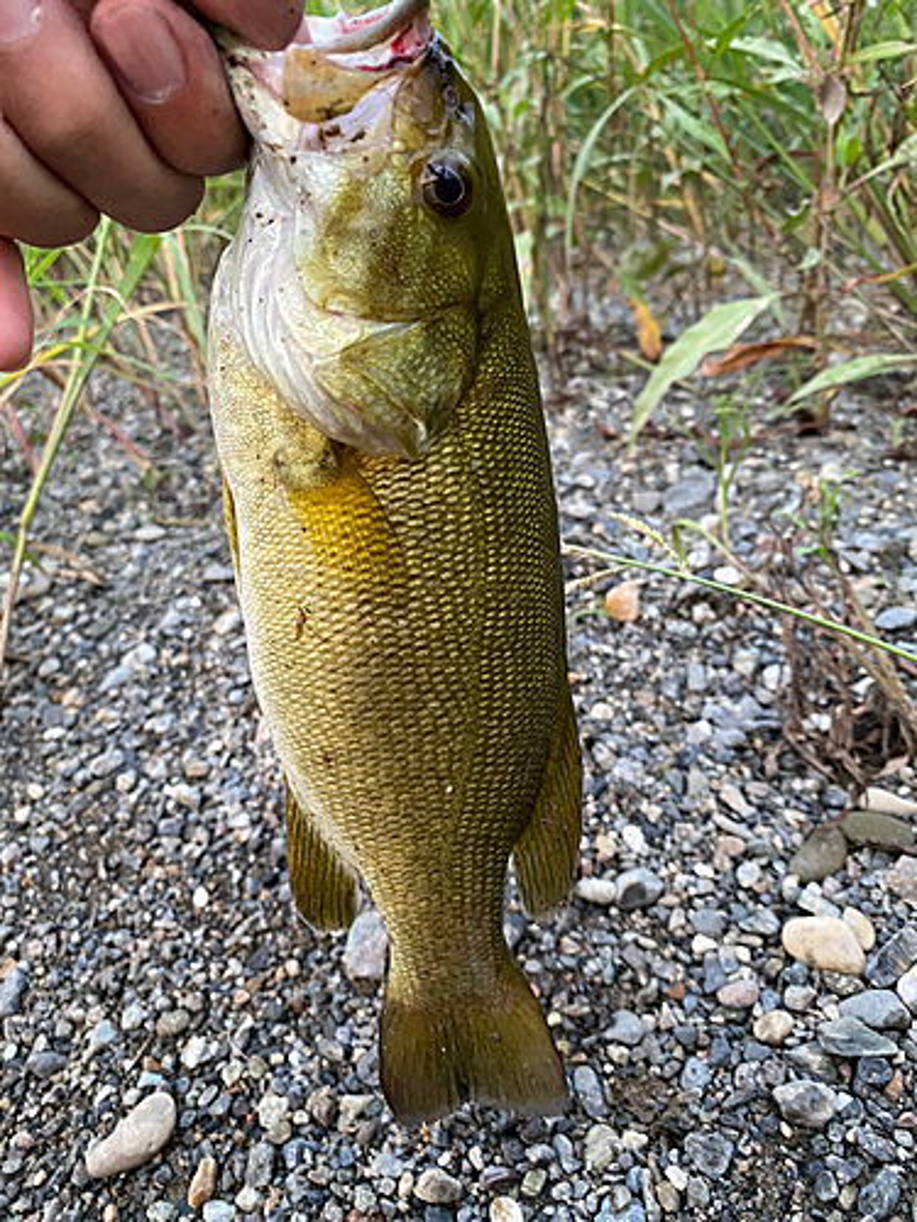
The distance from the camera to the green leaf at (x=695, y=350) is 24.3 inches.
